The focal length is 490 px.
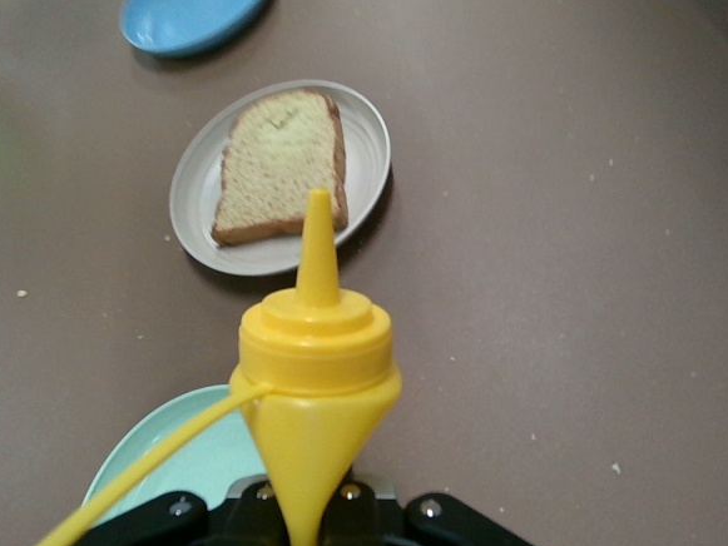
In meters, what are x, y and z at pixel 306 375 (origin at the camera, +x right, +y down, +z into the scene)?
(-0.012, 0.022, 0.104)

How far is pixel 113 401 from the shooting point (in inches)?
14.80

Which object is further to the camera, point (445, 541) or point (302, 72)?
point (302, 72)

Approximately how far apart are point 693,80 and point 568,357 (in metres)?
0.247

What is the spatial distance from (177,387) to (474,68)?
37.2cm

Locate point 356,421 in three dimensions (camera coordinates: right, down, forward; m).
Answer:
(-0.002, 0.033, 0.107)

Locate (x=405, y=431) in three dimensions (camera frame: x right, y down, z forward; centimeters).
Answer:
(2.7, 10.2, 31.1)

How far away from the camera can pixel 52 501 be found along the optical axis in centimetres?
35.0

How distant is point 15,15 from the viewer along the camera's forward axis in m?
0.725

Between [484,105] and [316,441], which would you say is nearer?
[316,441]

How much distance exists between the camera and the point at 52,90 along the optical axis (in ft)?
1.985

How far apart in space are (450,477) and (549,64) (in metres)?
0.347

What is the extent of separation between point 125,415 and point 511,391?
0.286m

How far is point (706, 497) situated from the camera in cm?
25.7

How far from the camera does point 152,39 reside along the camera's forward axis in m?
0.567

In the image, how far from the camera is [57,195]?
1.669 feet

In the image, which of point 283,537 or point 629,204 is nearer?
point 283,537

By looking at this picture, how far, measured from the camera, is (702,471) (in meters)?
0.263

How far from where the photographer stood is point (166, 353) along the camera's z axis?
0.384 metres

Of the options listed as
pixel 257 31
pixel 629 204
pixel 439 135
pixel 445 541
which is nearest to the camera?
pixel 445 541

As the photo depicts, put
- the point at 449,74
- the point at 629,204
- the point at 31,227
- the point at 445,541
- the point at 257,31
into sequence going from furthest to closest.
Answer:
the point at 257,31
the point at 31,227
the point at 449,74
the point at 629,204
the point at 445,541

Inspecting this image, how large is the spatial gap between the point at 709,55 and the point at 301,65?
1.175 ft

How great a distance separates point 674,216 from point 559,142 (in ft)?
0.328
